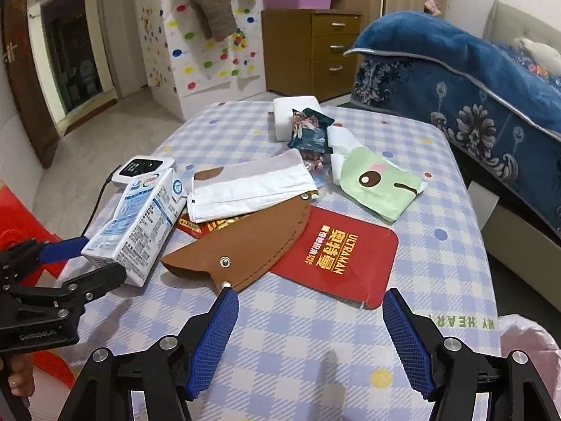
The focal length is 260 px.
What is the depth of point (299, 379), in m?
0.145
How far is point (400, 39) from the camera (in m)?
0.373
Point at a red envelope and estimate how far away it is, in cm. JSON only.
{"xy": [340, 253], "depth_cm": 20.6}
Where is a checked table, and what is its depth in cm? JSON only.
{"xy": [307, 361], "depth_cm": 15.4}
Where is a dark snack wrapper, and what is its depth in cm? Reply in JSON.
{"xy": [311, 129], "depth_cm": 28.5}
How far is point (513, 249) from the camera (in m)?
0.487
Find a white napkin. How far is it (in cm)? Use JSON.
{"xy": [249, 191], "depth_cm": 23.4}
